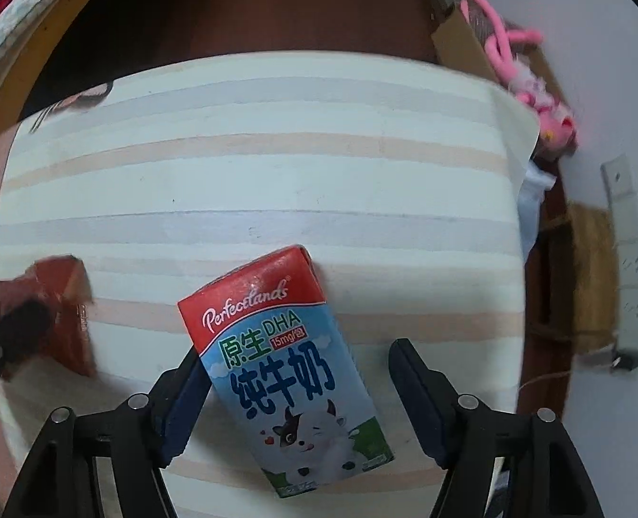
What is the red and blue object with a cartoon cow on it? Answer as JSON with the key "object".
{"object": "milk carton"}
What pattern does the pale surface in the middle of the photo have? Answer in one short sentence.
It has wide stripes in soft grey and beige on a cream background.
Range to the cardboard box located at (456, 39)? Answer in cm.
49.4 cm
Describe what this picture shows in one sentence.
A black two-fingered gripper is positioned around a milk carton on a striped, cloth-covered surface, with a red wrapper to the left and a pink toy-like item in the upper right.
